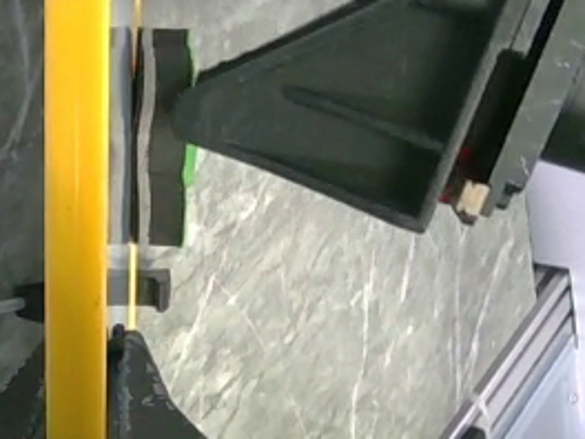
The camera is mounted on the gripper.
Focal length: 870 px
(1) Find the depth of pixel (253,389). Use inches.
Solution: 19.0
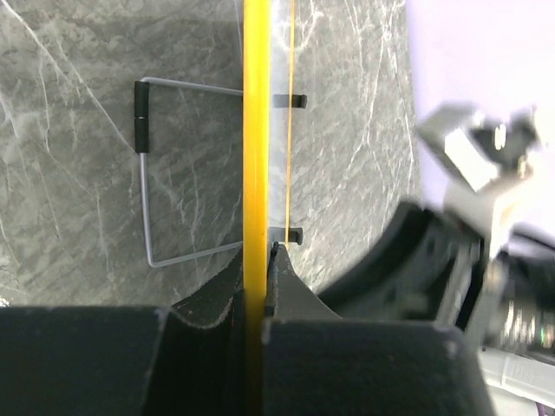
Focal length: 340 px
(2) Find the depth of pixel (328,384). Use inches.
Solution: 1.2
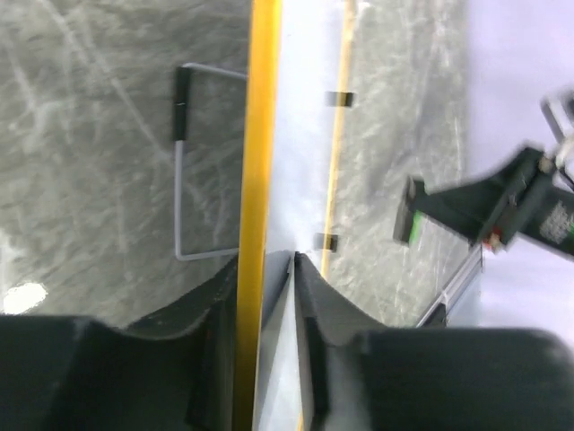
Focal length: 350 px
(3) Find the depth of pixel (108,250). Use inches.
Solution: 9.8
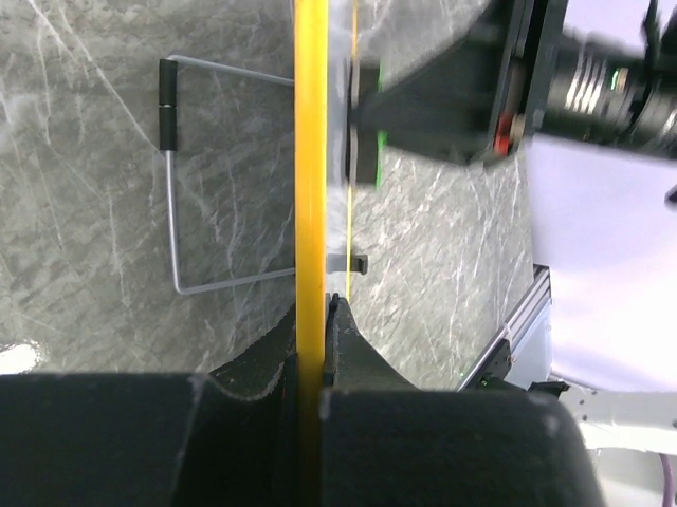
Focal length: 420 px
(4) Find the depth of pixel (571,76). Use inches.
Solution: 8.9
